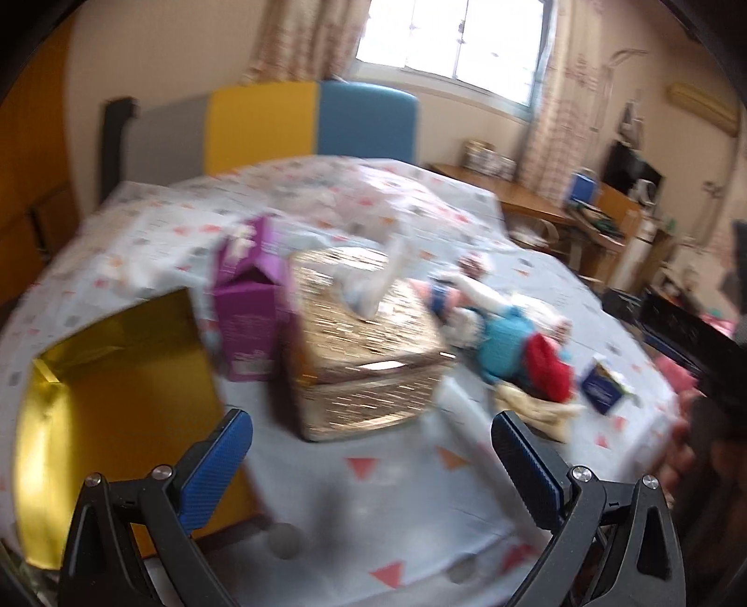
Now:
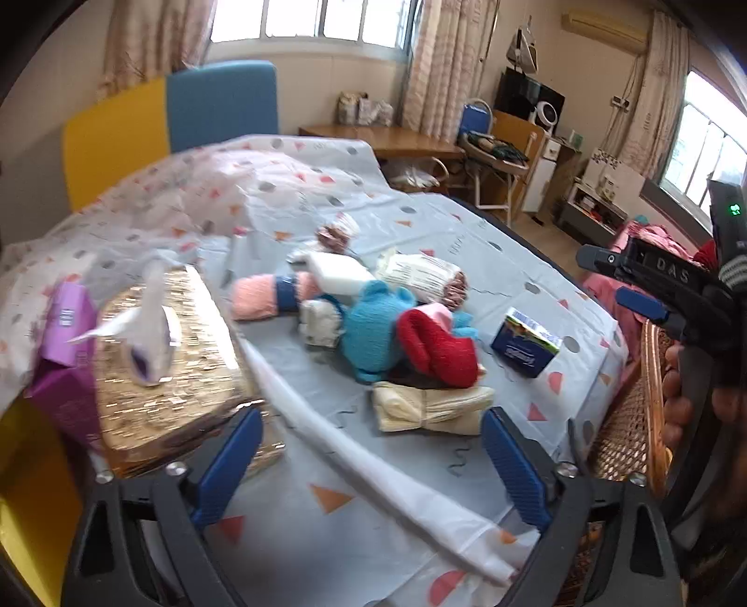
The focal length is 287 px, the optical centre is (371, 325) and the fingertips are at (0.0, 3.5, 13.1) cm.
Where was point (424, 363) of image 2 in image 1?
[538, 375]
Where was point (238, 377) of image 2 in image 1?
[438, 336]
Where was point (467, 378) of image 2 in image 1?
[564, 396]
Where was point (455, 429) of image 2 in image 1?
[551, 431]
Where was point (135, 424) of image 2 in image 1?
[346, 343]
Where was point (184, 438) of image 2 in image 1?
[395, 365]
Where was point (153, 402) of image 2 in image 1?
[368, 332]
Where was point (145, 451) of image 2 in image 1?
[354, 365]
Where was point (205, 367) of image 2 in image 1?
[412, 321]
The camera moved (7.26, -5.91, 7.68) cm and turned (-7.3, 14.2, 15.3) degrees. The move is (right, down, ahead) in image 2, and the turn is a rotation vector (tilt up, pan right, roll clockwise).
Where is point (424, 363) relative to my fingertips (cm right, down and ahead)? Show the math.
Match in image 1: (538, 375)
Lens distortion: large, but it has little effect on this depth
Without the rotation = (538, 375) rotated by (7.3, -14.2, -15.3) degrees = (455, 303)
Shift in y = 303 - 363 = -60 px
Pixels from centre = 303 - 325 = -22 px
Depth = (focal length * move down - pixels from centre * move ahead) / shift = (287 * (-5.91) - (-22) * 7.68) / (-60) = (-1696.17 - (-168.96)) / (-60) = -1527.21 / (-60) = 25.5 cm
Right of the camera ≈ 4.9 cm
Down from the camera ≈ 3.4 cm
Offset = (right, down, depth) - fingertips = (4.9, 3.4, 25.5) - (0.0, 3.5, 13.1) = (4.9, -0.1, 12.4) cm
Would closing now pinch that exact spot? no
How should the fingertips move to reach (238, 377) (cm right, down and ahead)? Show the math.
Match in image 1: (438, 336)
Lens distortion: too large to triangulate
Depth by eye ≈ 15.7 cm
Right of the camera ≈ -7.9 cm
Down from the camera ≈ 3.1 cm
Offset = (right, down, depth) - fingertips = (-7.9, 3.1, 15.7) - (0.0, 3.5, 13.1) = (-7.9, -0.4, 2.6) cm
Would closing now pinch that exact spot? no
